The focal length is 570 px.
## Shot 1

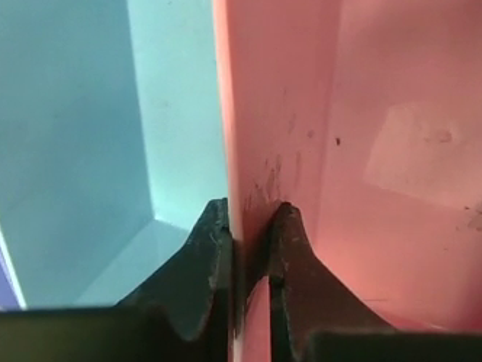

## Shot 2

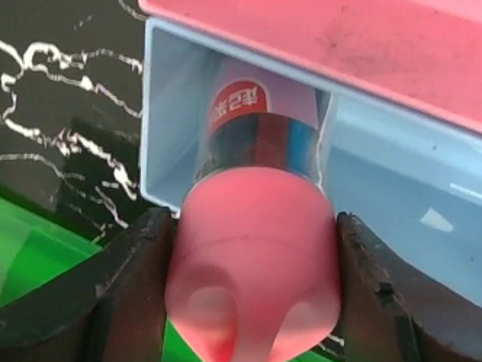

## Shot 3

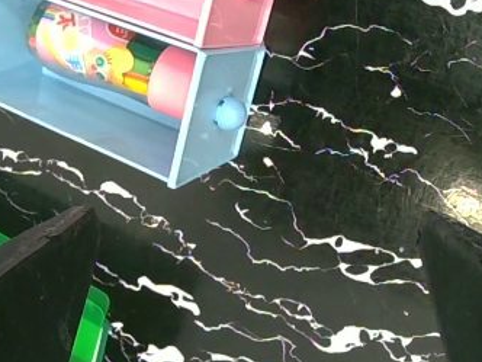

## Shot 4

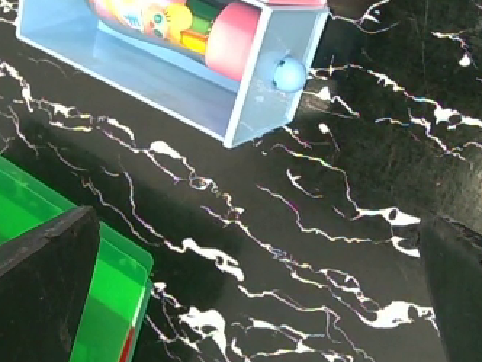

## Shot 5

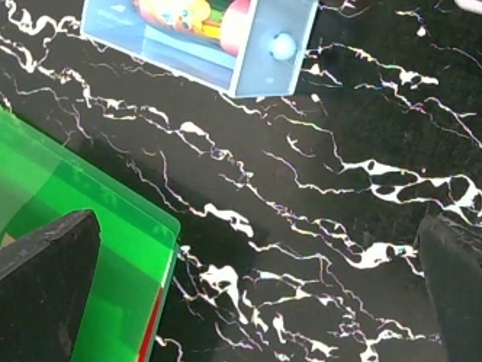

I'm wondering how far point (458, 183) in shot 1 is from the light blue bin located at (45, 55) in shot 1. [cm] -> 13.0cm
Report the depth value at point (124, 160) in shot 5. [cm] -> About 54.2cm.
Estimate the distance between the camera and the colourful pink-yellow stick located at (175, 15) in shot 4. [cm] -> I'd estimate 32.7cm.
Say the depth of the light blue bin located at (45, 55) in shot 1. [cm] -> Somewhere near 16.8cm.
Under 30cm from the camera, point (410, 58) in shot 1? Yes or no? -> yes
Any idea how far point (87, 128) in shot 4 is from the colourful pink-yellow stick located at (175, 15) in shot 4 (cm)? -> About 14.7cm apart.
